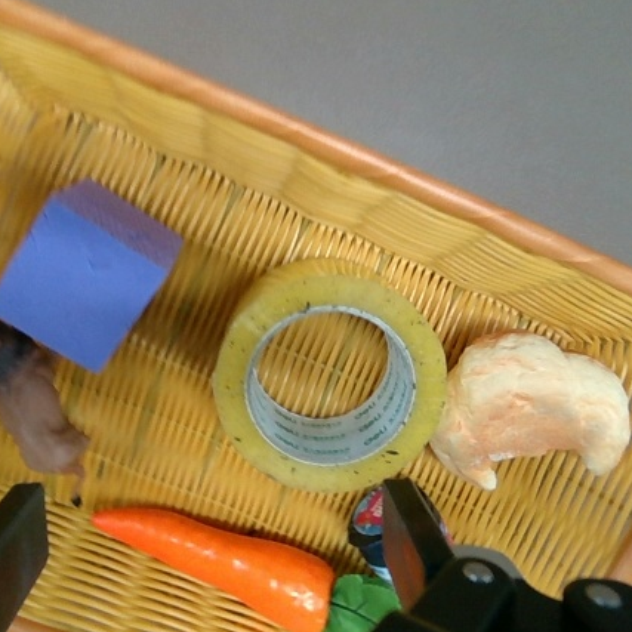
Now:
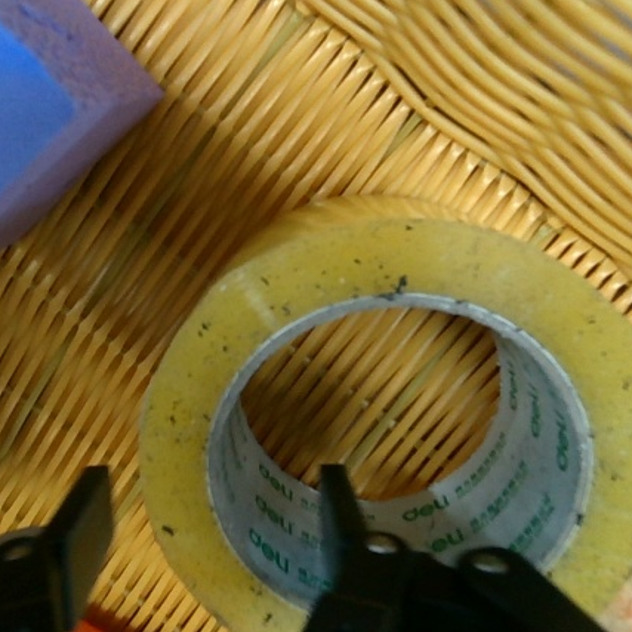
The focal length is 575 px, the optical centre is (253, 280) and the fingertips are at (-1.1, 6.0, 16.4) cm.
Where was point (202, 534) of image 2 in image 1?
[253, 437]
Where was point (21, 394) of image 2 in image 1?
[141, 407]
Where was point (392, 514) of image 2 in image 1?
[350, 418]
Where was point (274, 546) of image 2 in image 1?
[289, 440]
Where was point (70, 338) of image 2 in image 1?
[162, 370]
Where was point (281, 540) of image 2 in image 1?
[293, 438]
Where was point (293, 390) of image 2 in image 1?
[283, 367]
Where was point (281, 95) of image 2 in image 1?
[239, 225]
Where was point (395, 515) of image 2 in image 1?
[351, 418]
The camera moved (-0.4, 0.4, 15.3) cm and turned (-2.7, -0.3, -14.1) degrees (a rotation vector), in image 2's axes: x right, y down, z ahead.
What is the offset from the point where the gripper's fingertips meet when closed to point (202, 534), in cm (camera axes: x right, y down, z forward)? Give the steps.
Same point in image 1: (253, 437)
Lens distortion: small
Corrected for the turn = (253, 437) rotated by (2.7, 0.3, 14.1) degrees = (221, 404)
Shift in y = 404 − 534 = -130 px
Pixels from centre = 404 − 280 = 124 px
Depth = (focal length × move down − pixels from centre × move ahead) ÷ shift = (575 × 0.4 − 124 × 15.3) ÷ (-130) = (230 − 1897.2) ÷ (-130) = -1667.2 ÷ (-130) = 12.8 cm
Right of the camera = (x − centre x) × depth ÷ focal length = (202 − 253) × 12.8 ÷ 575 = -1.1 cm
Down from the camera = (y − centre y) × depth ÷ focal length = (534 − 280) × 12.8 ÷ 575 = 5.7 cm
From the fingertips = (right, down, depth) − fingertips = (-1.1, 5.7, 12.8) − (-1.1, 6.0, 16.4) = (0.0, -0.3, -3.6) cm
Is that point where the fingertips would close? maybe
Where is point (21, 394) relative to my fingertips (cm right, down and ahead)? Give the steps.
Same point in image 1: (141, 407)
Lens distortion: small
Corrected for the turn = (141, 407) rotated by (2.7, 0.3, 14.1) degrees = (121, 349)
Shift in x = 121 − 21 = 100 px
Pixels from centre = 121 − 253 = -132 px
Depth = (focal length × move right − pixels from centre × move ahead) ÷ shift = (575 × (-0.4) − (-132) × 15.3) ÷ 100 = (-230 − (-2019.6)) ÷ 100 = 1789.6 ÷ 100 = 17.9 cm
Right of the camera = (x − centre x) × depth ÷ focal length = (21 − 253) × 17.9 ÷ 575 = -7.2 cm
Down from the camera = (y − centre y) × depth ÷ focal length = (394 − 280) × 17.9 ÷ 575 = 3.5 cm
From the fingertips = (right, down, depth) − fingertips = (-7.2, 3.5, 17.9) − (-1.1, 6.0, 16.4) = (-6.1, -2.5, 1.5) cm
Is that point where the fingertips would close? no
